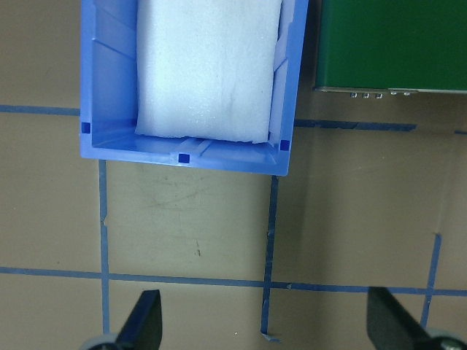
### Distance, please: fingertips to the white foam at (206,50).
32.2 cm

